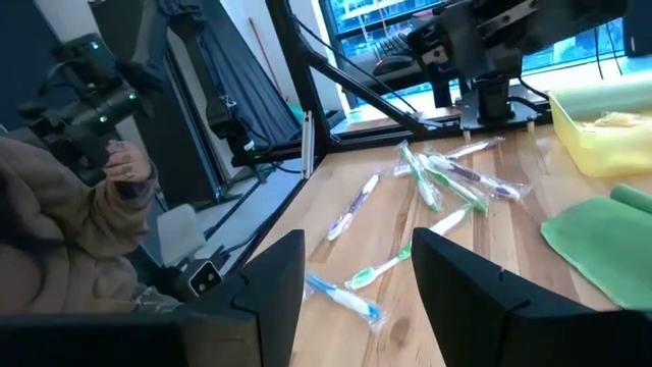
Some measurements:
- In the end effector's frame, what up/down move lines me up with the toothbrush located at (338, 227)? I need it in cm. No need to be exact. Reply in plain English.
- In the gripper's frame, the vertical correction needed to align with the toothbrush located at (338, 227) is 18 centimeters down.
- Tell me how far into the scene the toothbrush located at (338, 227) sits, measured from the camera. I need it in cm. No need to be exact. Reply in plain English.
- The toothbrush located at (338, 227) sits about 49 centimeters away.
